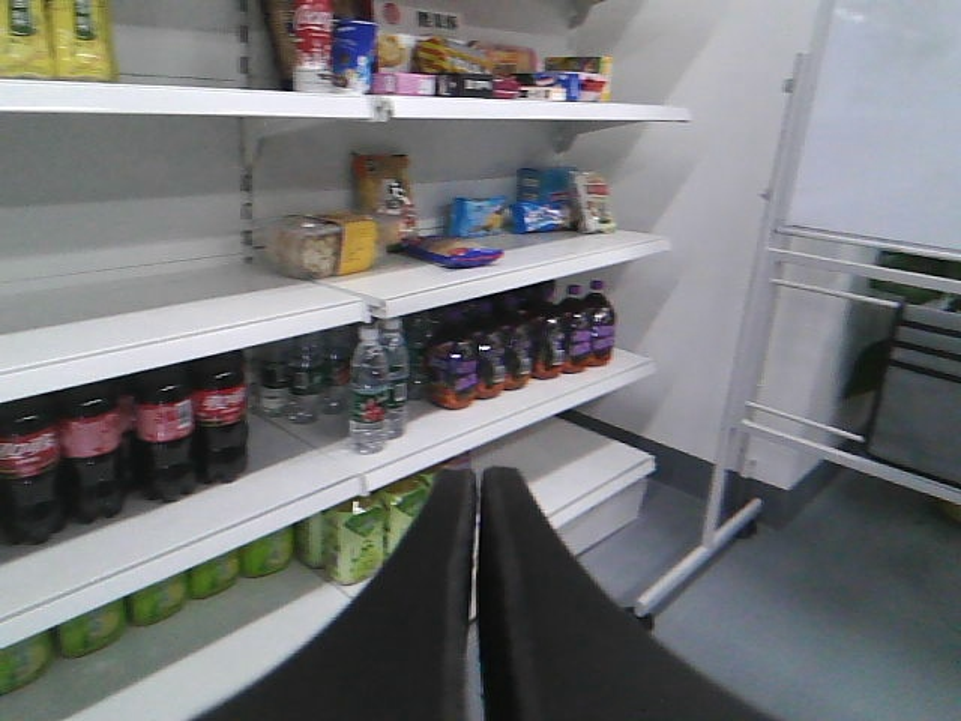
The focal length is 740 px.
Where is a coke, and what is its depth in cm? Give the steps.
Position in the image: (218, 398)
Opposite edges: (196, 418), (245, 416)
Size in pixels = √((245 − 196)² + (418 − 416)²) = 49 px
Physical size ≈ 7.2 cm
Distance = focal length × physical size ÷ size in pixels = 740 × 7.2 ÷ 49 = 108.7 cm
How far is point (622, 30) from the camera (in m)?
1.89
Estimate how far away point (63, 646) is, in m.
1.13
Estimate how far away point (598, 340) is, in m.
1.71
